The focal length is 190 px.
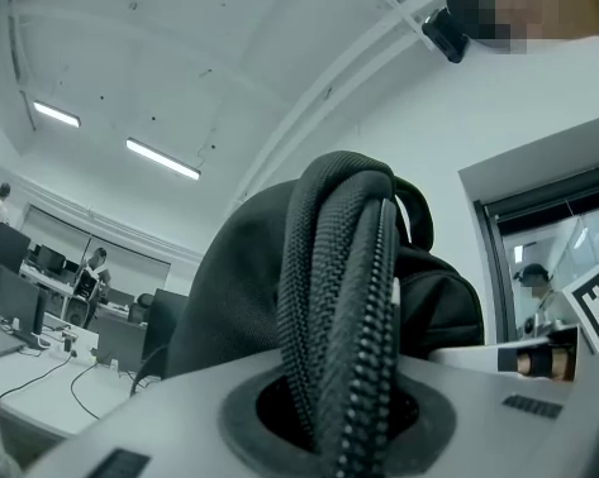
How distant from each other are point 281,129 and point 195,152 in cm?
179.7

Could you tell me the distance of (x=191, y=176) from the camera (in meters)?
2.412

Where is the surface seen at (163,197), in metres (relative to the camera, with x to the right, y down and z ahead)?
(-2.353, -0.724, 3.004)

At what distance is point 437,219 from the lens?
610 millimetres

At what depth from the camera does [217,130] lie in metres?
2.380

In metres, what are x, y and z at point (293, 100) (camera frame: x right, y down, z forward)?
(-0.104, -1.524, 1.871)

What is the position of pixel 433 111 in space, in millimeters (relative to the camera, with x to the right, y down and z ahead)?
(725, -736, 810)

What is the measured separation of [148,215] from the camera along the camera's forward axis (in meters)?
2.839

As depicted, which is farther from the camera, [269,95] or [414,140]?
[269,95]

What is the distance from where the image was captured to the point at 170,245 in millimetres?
2907

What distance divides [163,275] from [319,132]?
3.461 meters

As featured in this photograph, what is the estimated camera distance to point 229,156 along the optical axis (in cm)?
272.9

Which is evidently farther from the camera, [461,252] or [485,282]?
[461,252]

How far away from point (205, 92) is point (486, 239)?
9.422 ft

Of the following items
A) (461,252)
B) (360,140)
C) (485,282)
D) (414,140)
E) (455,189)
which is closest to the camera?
(485,282)

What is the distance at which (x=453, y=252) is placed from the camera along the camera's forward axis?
511 mm

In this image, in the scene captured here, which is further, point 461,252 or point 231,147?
point 231,147

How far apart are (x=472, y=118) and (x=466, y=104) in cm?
14.0

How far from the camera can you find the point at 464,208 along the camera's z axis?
0.528 metres

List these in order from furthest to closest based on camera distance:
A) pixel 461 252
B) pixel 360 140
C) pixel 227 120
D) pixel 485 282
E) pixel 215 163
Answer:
1. pixel 215 163
2. pixel 227 120
3. pixel 360 140
4. pixel 461 252
5. pixel 485 282

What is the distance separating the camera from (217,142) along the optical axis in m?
2.539

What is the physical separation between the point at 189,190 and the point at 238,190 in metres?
1.213

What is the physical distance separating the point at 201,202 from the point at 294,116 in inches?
97.65
